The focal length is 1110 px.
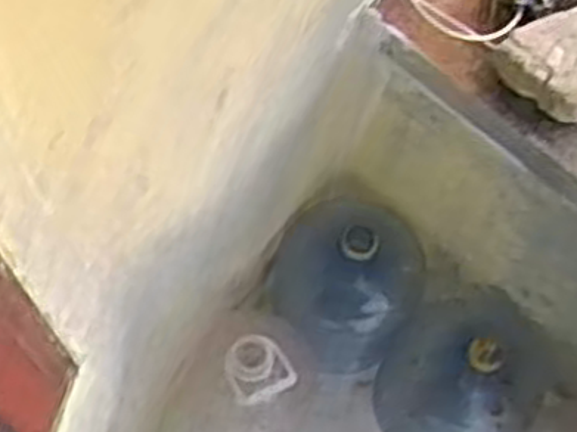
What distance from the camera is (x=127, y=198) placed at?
119.8 centimetres

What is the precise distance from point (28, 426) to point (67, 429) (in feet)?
0.665

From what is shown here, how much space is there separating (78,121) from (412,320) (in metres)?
1.140

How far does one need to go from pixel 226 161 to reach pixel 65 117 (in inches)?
18.04

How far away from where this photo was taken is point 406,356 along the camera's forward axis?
79.99 inches

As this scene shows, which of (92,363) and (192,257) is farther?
(192,257)

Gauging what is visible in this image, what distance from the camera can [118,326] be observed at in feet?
4.904

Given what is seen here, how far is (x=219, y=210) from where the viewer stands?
1546mm

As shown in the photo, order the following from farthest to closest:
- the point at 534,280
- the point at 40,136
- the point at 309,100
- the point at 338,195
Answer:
the point at 338,195 → the point at 534,280 → the point at 309,100 → the point at 40,136

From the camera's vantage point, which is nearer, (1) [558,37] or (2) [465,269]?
(1) [558,37]

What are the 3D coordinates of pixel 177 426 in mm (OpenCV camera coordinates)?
(-205, 391, 2050)

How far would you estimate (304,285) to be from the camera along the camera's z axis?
2079 millimetres

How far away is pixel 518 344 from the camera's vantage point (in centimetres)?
187.0

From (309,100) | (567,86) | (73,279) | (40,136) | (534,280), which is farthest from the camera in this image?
(534,280)

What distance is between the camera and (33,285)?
1.070 meters

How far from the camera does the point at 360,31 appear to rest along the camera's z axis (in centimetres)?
142.9

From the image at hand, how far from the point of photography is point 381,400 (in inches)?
82.23

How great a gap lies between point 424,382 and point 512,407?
0.188 meters

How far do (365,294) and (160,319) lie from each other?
0.467 metres

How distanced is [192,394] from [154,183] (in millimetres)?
892

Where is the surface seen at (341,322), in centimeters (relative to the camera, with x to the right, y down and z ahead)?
(9.8, 19.7, 206.8)

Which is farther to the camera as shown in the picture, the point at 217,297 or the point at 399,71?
the point at 217,297

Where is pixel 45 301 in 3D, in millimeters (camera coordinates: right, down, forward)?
(-247, 87, 1121)
